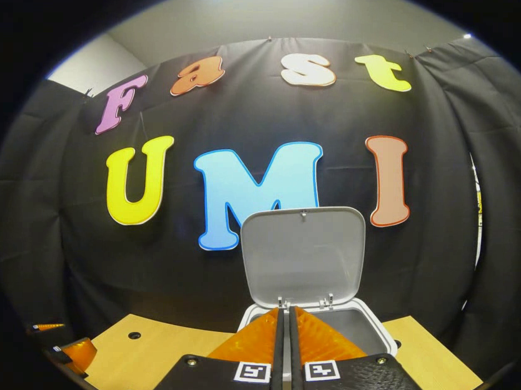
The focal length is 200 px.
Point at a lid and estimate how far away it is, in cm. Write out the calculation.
Pixel: (300, 243)
Endpoints: (244, 260), (363, 254)
Apparent size = √((363 − 244)² + (260 − 254)²) = 119 px
Actual size ≈ 19.0 cm
Depth = focal length × actual size / apparent size = 200 × 19.0 / 119 = 31.9 cm
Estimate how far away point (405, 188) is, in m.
0.511
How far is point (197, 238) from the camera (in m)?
0.505
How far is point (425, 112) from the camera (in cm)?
47.4
